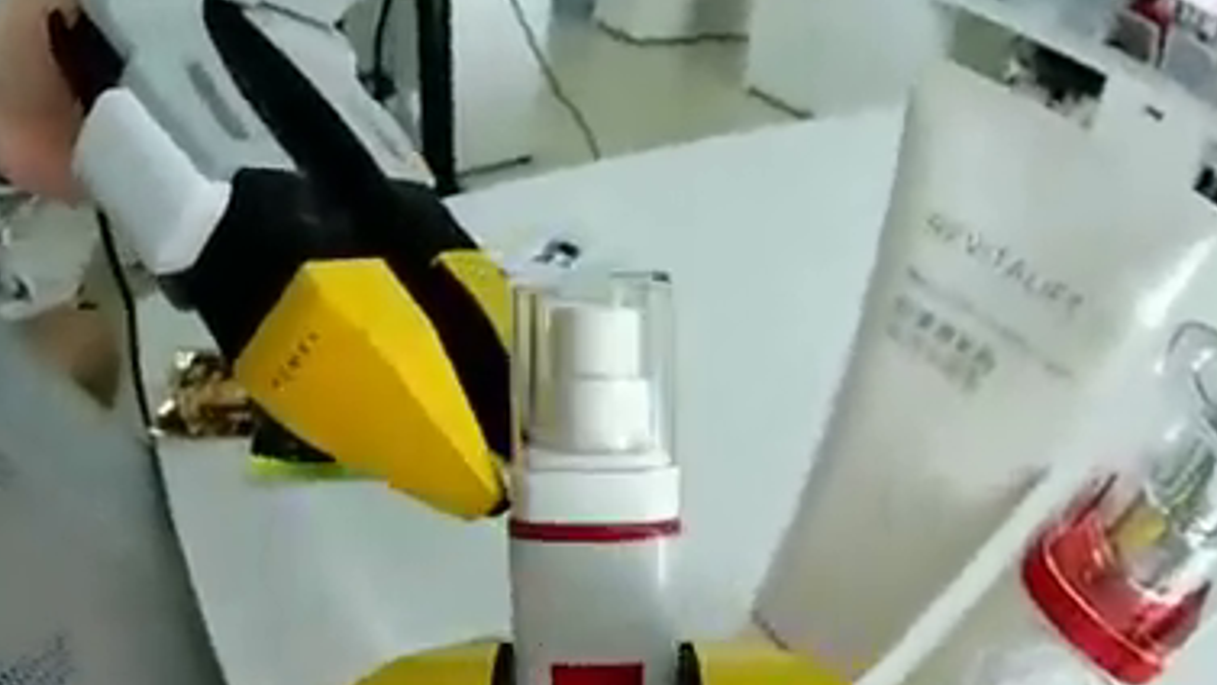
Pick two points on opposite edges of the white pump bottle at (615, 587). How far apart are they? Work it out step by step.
Physical span ~ 2.6 cm
Endpoints: (512, 589), (673, 587)
Span in the image = sqrt((673 - 512)**2 + (589 - 587)**2) = 161 px
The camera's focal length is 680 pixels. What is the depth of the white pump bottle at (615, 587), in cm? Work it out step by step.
Depth = focal length * physical span / span in the image = 680 * 2.6 / 161 = 11.0 cm
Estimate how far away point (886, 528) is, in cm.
13.4
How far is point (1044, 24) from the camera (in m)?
2.190
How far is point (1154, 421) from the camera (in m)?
0.084
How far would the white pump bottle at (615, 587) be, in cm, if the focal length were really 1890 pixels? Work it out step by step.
Depth = focal length * physical span / span in the image = 1890 * 2.6 / 161 = 30.5 cm
